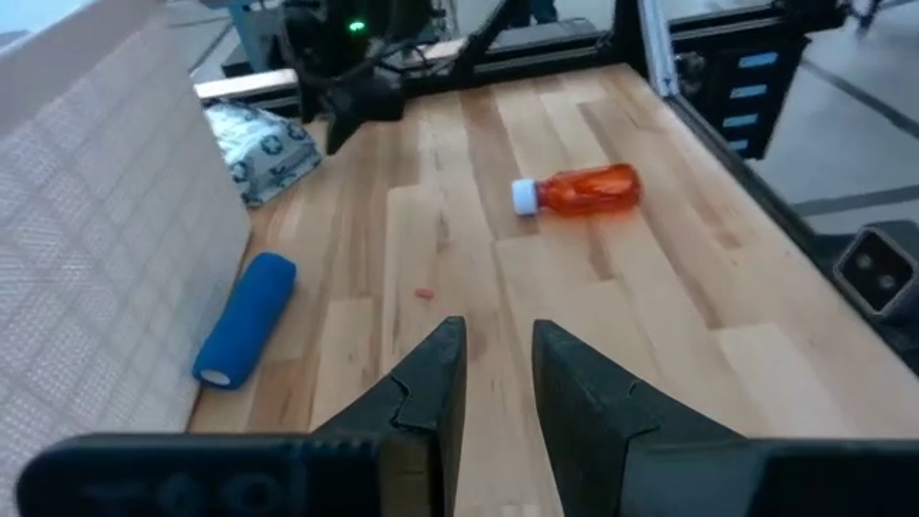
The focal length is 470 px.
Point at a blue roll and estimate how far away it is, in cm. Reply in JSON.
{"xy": [234, 345], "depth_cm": 32.4}
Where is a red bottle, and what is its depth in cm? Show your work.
Location: (600, 188)
Edge pixels: (513, 198), (640, 185)
Size in the image = √((640 − 513)² + (198 − 185)²) = 128 px
Real size ≈ 10.9 cm
Distance from the camera = focal length × real size / size in the image = 470 × 10.9 / 128 = 40.0 cm
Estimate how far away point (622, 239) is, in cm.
38.5
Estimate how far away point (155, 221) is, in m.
0.298
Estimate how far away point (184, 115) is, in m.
0.351
